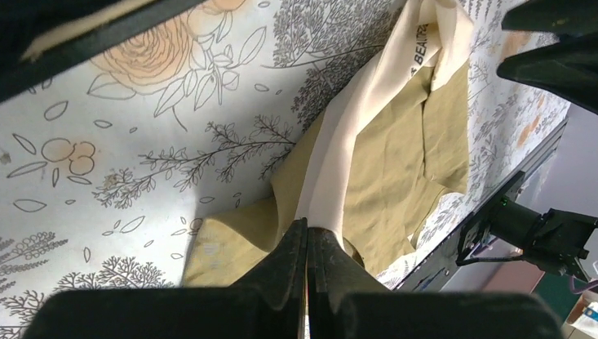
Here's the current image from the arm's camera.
farther object (the surface at x=583, y=28 | the surface at x=558, y=113) ... the surface at x=558, y=113
the surface at x=418, y=37 camera depth ... 224mm
closer: the surface at x=459, y=45 or the surface at x=252, y=8 ... the surface at x=252, y=8
closer to camera (the surface at x=392, y=84 vs the surface at x=176, y=169) ... the surface at x=176, y=169
true distance the surface at x=392, y=84 to the surface at x=176, y=169 ... 135mm
